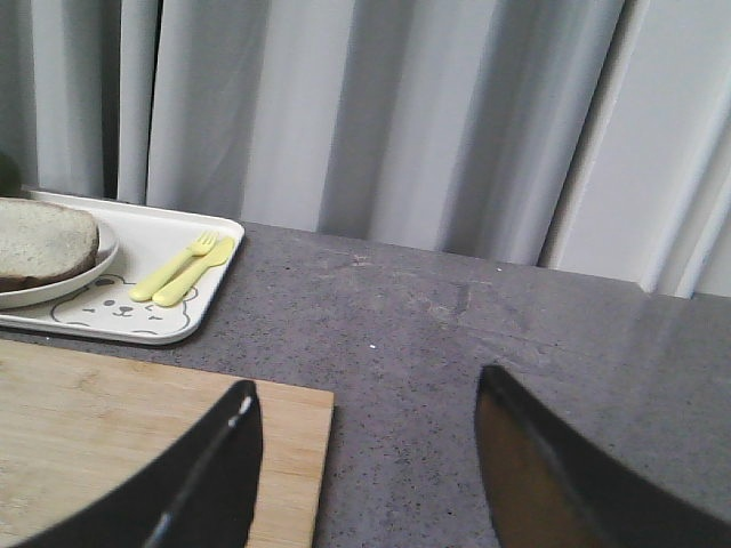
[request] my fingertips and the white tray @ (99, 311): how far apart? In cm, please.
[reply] 44.2
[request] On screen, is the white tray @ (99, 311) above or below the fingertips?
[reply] above
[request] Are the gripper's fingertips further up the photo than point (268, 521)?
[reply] yes
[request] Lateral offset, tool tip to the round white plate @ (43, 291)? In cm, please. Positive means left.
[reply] +27.0
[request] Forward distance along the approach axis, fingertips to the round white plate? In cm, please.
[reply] 33.3
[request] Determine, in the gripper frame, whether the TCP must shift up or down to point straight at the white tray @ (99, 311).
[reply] down
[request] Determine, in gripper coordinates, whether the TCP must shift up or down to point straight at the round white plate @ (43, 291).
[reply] down
